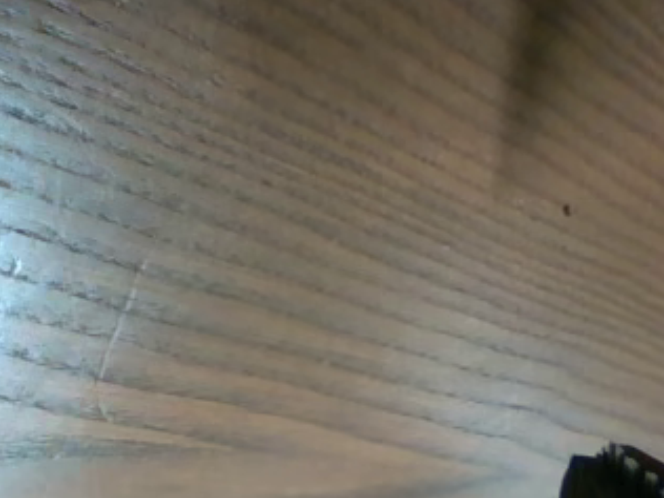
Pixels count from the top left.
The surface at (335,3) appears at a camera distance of 0.098 m.
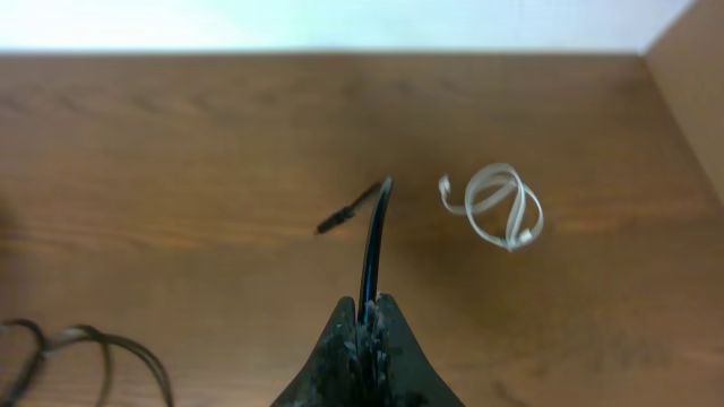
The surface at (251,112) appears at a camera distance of 0.578 m.
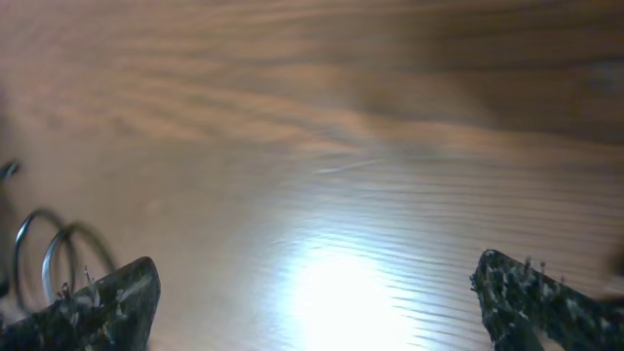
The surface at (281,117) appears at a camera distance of 0.203 m.
